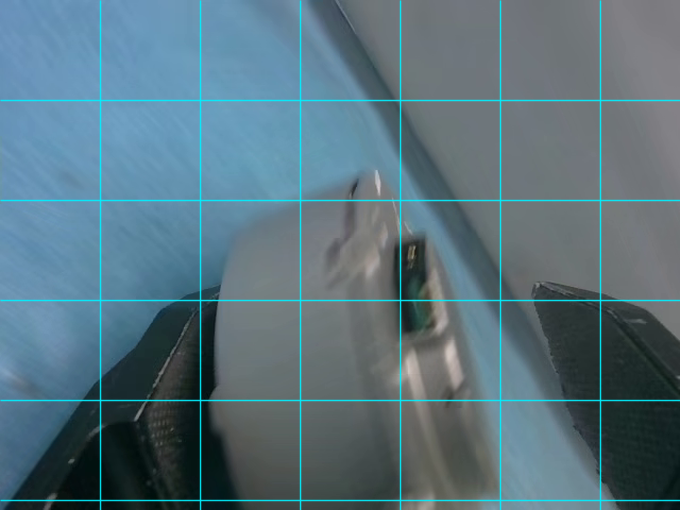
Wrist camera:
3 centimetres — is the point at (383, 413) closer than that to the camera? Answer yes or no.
no

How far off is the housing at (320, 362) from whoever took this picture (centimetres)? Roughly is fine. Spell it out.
seven centimetres

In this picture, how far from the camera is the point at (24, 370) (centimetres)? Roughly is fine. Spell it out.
seven centimetres

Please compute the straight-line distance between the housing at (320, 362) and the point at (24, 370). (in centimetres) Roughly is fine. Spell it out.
five centimetres

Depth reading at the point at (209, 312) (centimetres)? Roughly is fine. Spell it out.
eight centimetres

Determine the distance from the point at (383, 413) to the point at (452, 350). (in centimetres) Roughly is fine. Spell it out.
two centimetres

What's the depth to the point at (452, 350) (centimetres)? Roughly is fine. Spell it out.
seven centimetres

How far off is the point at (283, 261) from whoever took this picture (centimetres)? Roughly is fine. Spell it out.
eight centimetres

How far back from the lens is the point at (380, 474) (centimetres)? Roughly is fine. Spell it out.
six centimetres

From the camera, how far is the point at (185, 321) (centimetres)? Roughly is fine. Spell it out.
seven centimetres

